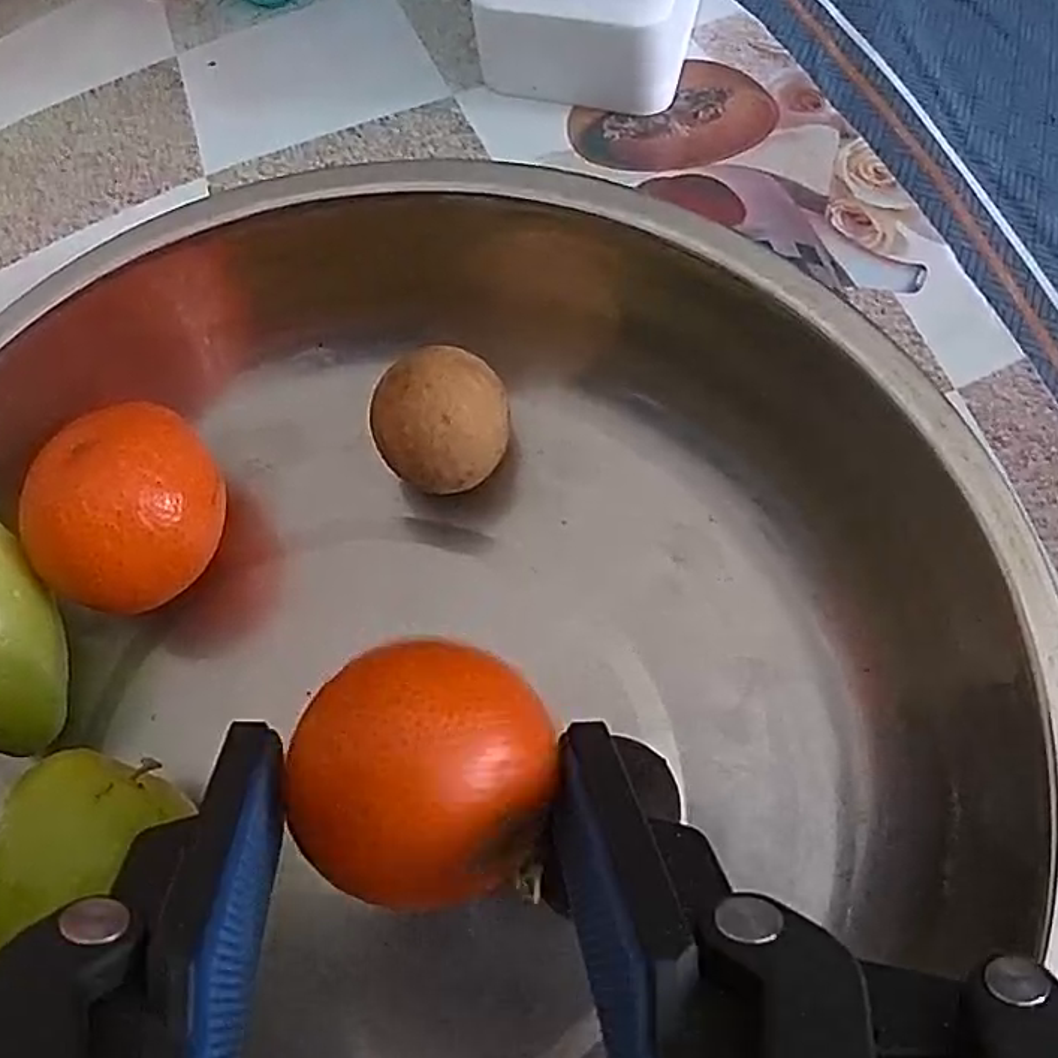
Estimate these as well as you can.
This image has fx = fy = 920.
Q1. Is the orange at column 424, row 774 skinnier than 70 mm?
A1. yes

Q2. Horizontally speaking, does the pan at column 1015, row 534 need to move left or right to be in the middle of the image?
A2. left

Q3. Which way must the pan at column 1015, row 534 move to reach the orange at column 424, row 774, left or right?
A3. left

Q4. If the robot picked up the orange at column 424, row 774 and carried it over to the pan at column 1015, row 534, would it move up or down in the image?
A4. up

